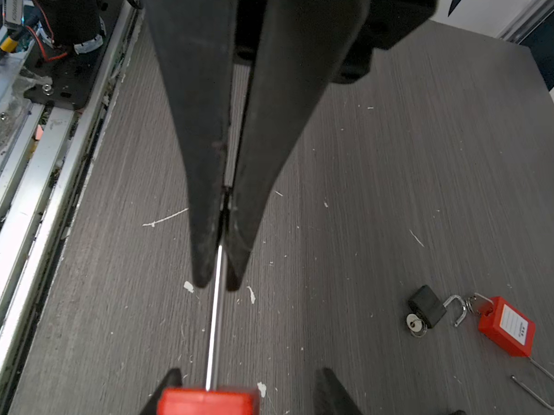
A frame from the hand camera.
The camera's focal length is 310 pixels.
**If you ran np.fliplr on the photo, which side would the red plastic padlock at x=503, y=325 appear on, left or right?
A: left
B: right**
A

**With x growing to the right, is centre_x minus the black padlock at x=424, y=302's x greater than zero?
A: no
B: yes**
A

